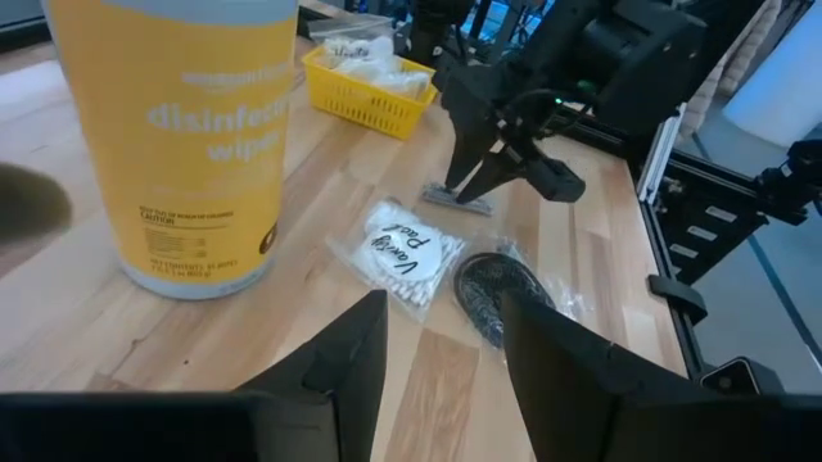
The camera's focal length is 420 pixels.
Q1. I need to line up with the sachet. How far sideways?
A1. Left 1.6 cm.

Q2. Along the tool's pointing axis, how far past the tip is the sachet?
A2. 21.5 cm.

